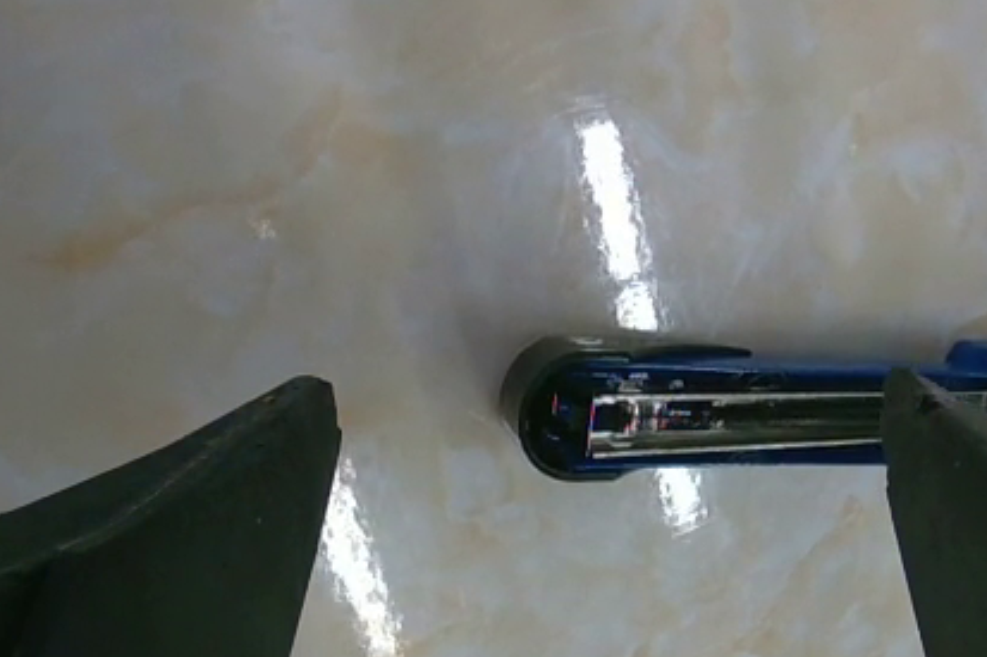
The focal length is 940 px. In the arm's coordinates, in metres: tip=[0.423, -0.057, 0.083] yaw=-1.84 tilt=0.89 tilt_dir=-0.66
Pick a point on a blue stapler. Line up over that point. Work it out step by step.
Blue stapler: at (598, 409)
Where the gripper would land: (486, 348)
Error right in the image ≈ 0.015 m
Error up in the image ≈ -0.009 m
Image right, in the arm's axes = (cos(yaw), sin(yaw)) = (cos(-1.84), sin(-1.84)) = (-0.266, -0.964)
Image up, in the arm's axes = (-sin(yaw), cos(yaw)) = (0.964, -0.266)
Move = error right × image right + error up × image up = 0.015 × (-0.266, -0.964) + (-0.009) × (0.964, -0.266) = (-0.013, -0.012) m
Target = tip + move = (0.423, -0.057) + (-0.013, -0.012) = (0.410, -0.069) m
Length of the move = √((-0.013)² + (-0.012)²) = 0.018 m
Lined up before moving (within 0.02 m)? 0.018 < 0.02, so yes
